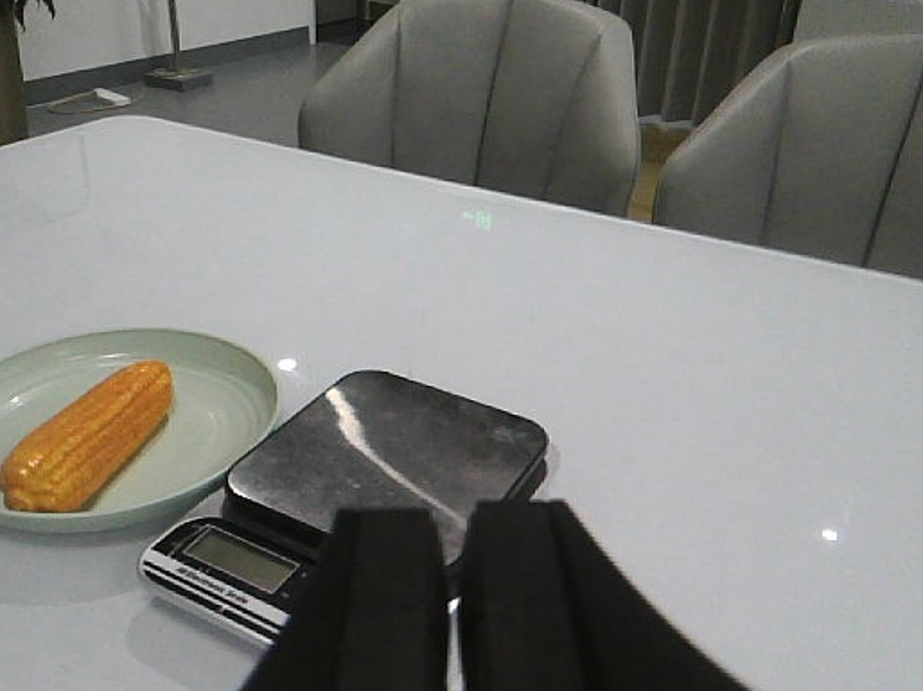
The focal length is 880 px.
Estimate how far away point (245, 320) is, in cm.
68.5
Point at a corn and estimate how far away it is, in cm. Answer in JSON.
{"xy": [61, 465], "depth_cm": 45.5}
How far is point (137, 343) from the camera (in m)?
0.604
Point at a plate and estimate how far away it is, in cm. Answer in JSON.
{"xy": [225, 408], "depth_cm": 56.2}
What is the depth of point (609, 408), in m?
0.595
